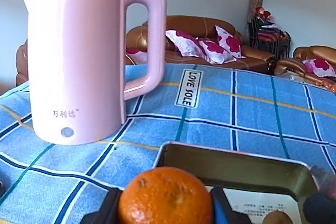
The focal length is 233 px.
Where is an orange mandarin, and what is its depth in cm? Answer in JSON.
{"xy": [165, 213], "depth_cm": 9.3}
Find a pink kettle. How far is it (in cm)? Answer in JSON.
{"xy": [81, 57], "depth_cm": 24.6}
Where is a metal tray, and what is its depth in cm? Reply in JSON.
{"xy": [233, 169], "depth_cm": 22.3}
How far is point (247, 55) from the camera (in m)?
3.09
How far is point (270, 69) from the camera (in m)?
3.13
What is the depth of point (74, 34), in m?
0.23
